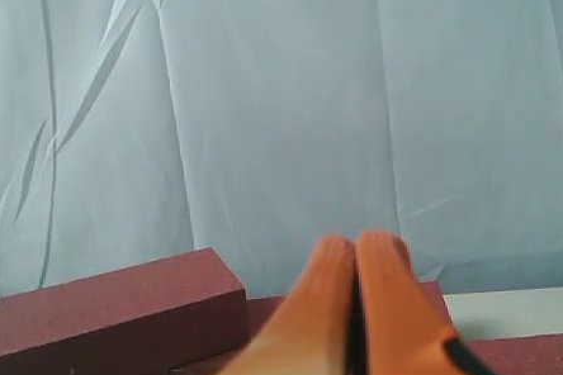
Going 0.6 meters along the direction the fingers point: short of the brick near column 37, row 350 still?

No

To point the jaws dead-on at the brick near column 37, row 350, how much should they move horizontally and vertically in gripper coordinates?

0.237 meters left; 0.258 meters down

